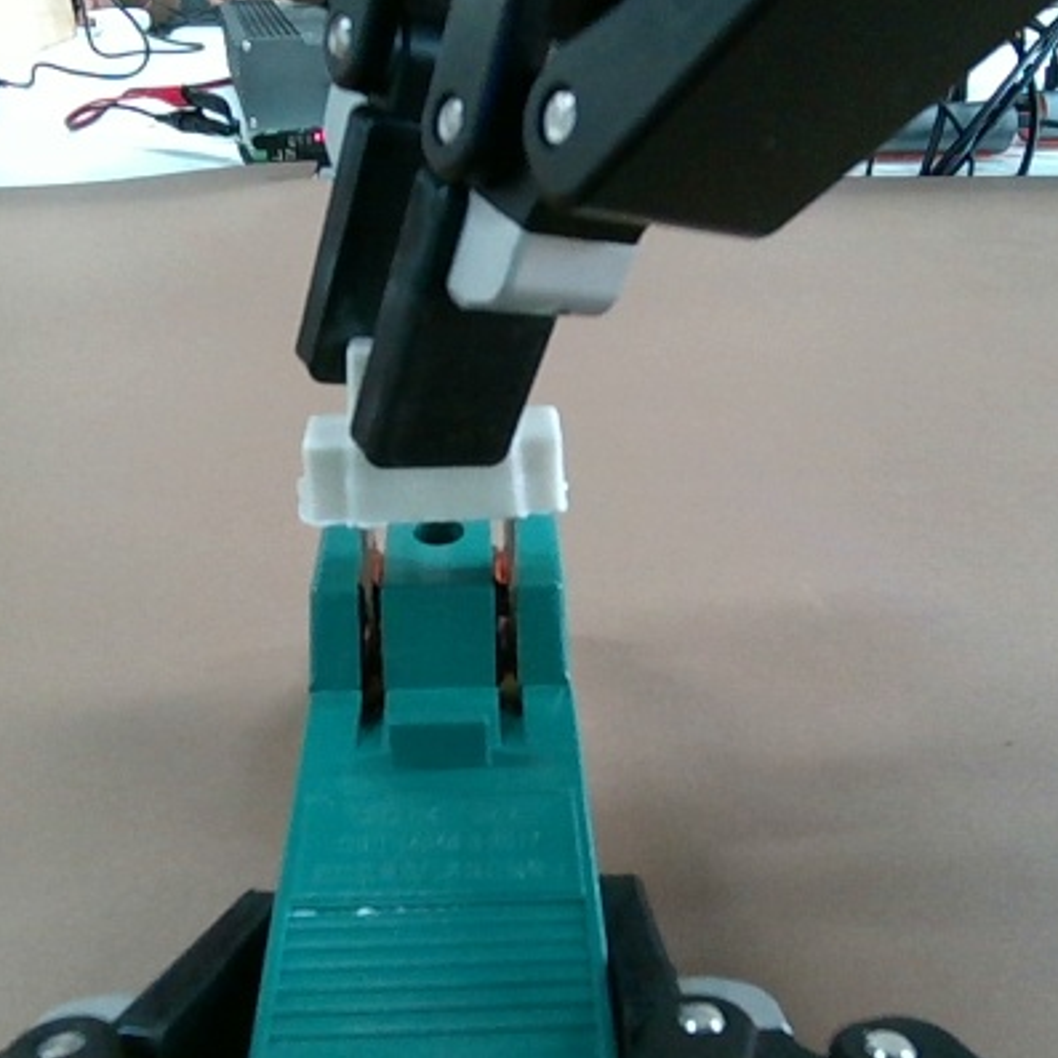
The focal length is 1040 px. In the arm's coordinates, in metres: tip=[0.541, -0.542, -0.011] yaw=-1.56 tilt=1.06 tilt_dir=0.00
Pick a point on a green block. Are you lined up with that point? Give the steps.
Green block: pixel (435, 960)
Going straight down, the gripper lands at: (439, 935)
Offset right in the picture: about 0.003 m
Offset up in the picture: about -0.029 m
Picture right, in the arm's axes = (cos(yaw), sin(yaw)) = (cos(-1.56), sin(-1.56)) = (0.011, -1.000)
Picture up, in the arm's axes = (-sin(yaw), cos(yaw)) = (1.000, 0.011)
Move = offset right * picture right + offset up * picture up = 0.003 * (0.011, -1.000) + (-0.029) * (1.000, 0.011) = (-0.029, -0.003) m
New position = tip + move = (0.541, -0.542) + (-0.029, -0.003) = (0.512, -0.545) m
Distance to move = sqrt((-0.029)^2 + (-0.003)^2) = 0.029 m
Lined up (within 0.02 m)? 0.029 >= 0.02, so no
